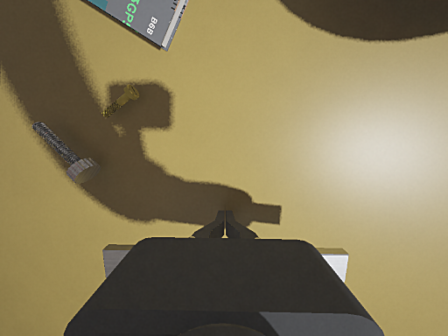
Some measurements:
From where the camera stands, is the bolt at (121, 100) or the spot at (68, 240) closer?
the bolt at (121, 100)
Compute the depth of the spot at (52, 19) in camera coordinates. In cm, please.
15 cm
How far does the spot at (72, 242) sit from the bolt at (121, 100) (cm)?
18 cm
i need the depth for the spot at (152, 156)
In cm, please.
16 cm
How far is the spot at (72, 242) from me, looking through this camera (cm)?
20 cm
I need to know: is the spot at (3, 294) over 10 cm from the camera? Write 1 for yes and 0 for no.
1
